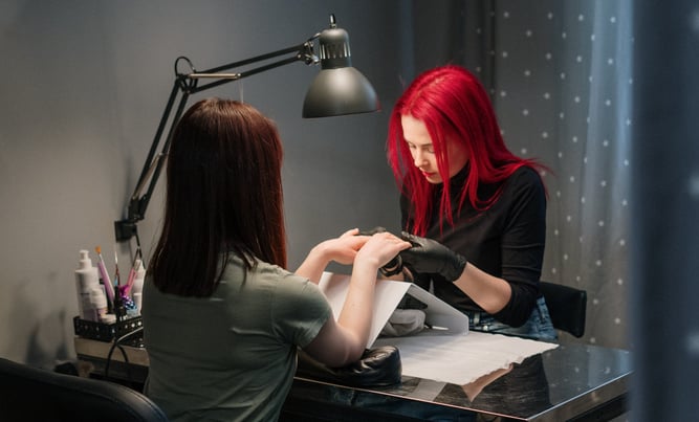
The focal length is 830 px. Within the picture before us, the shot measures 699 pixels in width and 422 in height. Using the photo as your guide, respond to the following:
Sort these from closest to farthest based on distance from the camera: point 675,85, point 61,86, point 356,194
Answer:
point 675,85 → point 61,86 → point 356,194

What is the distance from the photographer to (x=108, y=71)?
187cm

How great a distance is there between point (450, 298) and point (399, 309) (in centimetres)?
24

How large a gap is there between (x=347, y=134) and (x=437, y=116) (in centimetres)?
85

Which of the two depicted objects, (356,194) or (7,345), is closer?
(7,345)

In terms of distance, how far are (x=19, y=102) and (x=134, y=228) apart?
1.28ft

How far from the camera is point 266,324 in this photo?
1.15 metres

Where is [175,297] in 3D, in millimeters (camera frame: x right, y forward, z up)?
(-247, 1178, -123)

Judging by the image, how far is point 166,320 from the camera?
119 centimetres

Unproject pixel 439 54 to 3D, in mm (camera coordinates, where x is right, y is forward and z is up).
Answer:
(291, 2682, 504)

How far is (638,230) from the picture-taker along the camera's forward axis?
390mm

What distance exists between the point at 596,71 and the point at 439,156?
0.82 metres

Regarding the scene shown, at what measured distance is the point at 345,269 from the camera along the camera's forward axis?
2.63 m

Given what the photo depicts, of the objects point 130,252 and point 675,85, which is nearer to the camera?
point 675,85

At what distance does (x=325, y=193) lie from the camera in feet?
8.10

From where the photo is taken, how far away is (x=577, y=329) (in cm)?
181

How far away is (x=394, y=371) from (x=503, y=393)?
0.17 meters

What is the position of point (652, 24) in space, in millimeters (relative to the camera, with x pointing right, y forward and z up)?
(136, 373, 84)

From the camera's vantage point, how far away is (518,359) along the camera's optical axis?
1370 mm

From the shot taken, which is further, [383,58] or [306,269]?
[383,58]

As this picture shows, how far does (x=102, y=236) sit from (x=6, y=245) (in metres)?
0.23

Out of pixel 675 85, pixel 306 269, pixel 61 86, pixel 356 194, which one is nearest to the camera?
pixel 675 85

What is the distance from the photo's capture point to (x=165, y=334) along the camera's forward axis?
1.20m
